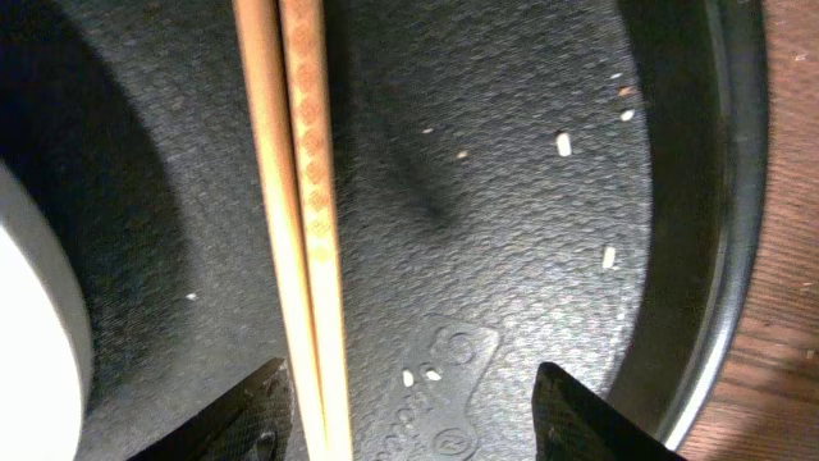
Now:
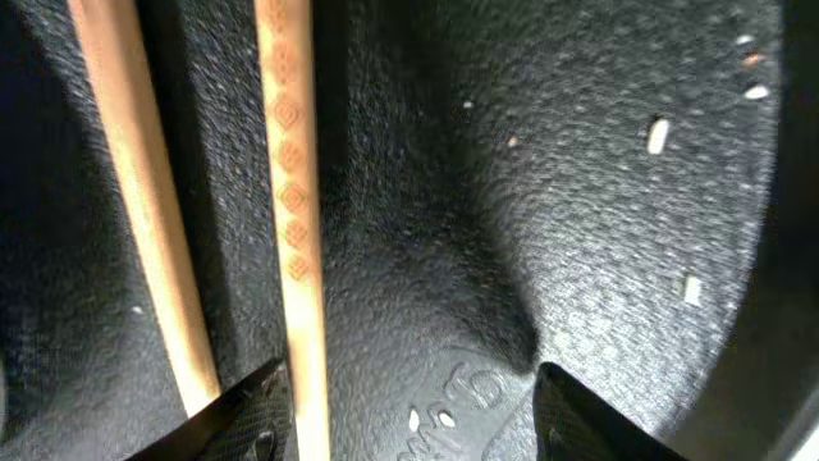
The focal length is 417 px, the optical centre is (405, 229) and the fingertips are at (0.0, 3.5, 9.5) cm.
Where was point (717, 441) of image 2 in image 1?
[645, 377]
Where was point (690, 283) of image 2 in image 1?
[607, 253]
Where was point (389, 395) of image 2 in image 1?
[386, 358]
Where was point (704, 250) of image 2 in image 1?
[612, 226]
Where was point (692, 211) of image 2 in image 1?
[598, 198]
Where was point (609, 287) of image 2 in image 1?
[547, 259]
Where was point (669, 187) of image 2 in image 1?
[579, 181]
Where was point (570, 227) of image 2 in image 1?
[511, 214]
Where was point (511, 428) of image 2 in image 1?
[486, 382]
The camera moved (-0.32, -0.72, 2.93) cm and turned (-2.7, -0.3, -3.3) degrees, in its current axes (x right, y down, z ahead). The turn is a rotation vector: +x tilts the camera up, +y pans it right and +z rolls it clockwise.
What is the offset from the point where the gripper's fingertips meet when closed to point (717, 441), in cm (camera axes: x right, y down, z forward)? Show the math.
In image 1: (645, 377)
Lens distortion: small
Without the rotation = (645, 377) rotated by (2.7, 0.3, 3.3) degrees = (636, 369)
Disparity in x = 636 - 717 = -81 px
Pixels from centre = 636 - 405 = 231 px
Depth = (focal length × move right - pixels from centre × move ahead) / disparity = (417 × (-0.32) - 231 × 2.93) / (-81) = (-133.44 - 676.83) / (-81) = -810.27 / (-81) = 10.0 cm
Right of the camera = (x - centre x) × depth / focal length = (717 - 405) × 10.0 / 417 = 7.5 cm
Down from the camera = (y - centre y) × depth / focal length = (441 - 229) × 10.0 / 417 = 5.1 cm
Offset = (right, down, depth) - fingertips = (7.5, 5.1, 10.0) - (0.0, 3.5, 9.5) = (7.5, 1.6, 0.5) cm
If I closed now, would that point be between the fingertips? no
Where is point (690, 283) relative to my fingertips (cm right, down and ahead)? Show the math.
In image 1: (607, 253)
Lens distortion: small
Without the rotation = (607, 253) rotated by (2.7, 0.3, 3.3) degrees = (608, 245)
Disparity in x = 608 - 690 = -82 px
Pixels from centre = 608 - 405 = 203 px
Depth = (focal length × move right - pixels from centre × move ahead) / disparity = (417 × (-0.32) - 203 × 2.93) / (-82) = (-133.44 - 594.79) / (-82) = -728.23 / (-82) = 8.9 cm
Right of the camera = (x - centre x) × depth / focal length = (690 - 405) × 8.9 / 417 = 6.1 cm
Down from the camera = (y - centre y) × depth / focal length = (283 - 229) × 8.9 / 417 = 1.2 cm
Offset = (right, down, depth) - fingertips = (6.1, 1.2, 8.9) - (0.0, 3.5, 9.5) = (6.1, -2.3, -0.6) cm
If I closed now, would that point be between the fingertips? no
